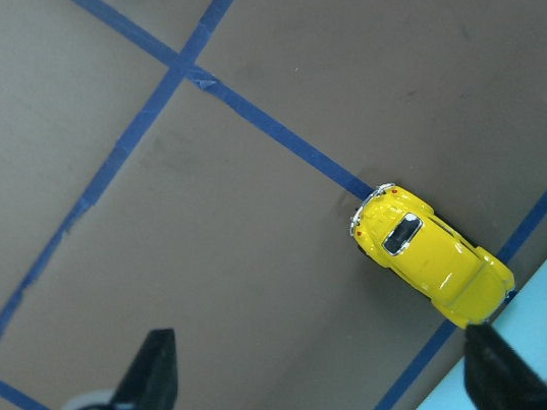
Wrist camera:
Follow the gripper's pointing line: does it get within 30 millimetres of the car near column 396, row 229? Yes or no? No.
With 69 millimetres more along my pointing direction, would I still be short of the car? Yes or no? Yes.
